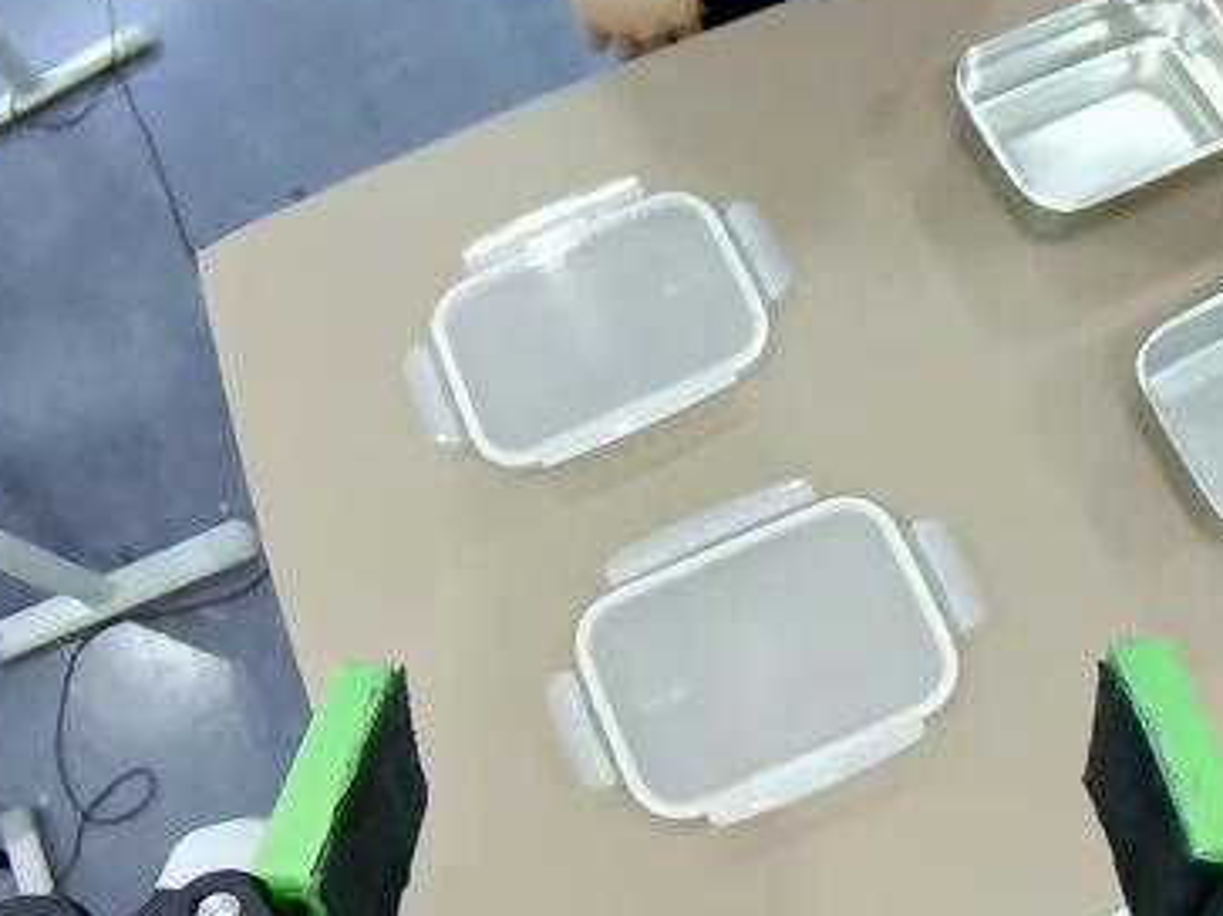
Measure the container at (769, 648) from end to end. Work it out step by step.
True size ≈ 23.8 cm
Endpoints: (564, 737), (966, 562)
Size in the image = √((966 − 564)² + (737 − 562)²) = 438 px
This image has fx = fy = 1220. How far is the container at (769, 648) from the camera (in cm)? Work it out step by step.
Distance = focal length × true size ÷ size in the image = 1220 × 23.8 ÷ 438 = 66.3 cm
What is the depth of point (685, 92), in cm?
78.7
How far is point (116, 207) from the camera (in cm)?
185.7
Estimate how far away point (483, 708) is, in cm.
64.1
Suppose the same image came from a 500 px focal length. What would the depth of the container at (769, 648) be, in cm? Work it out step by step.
Distance = focal length × true size ÷ size in the image = 500 × 23.8 ÷ 438 = 27.2 cm
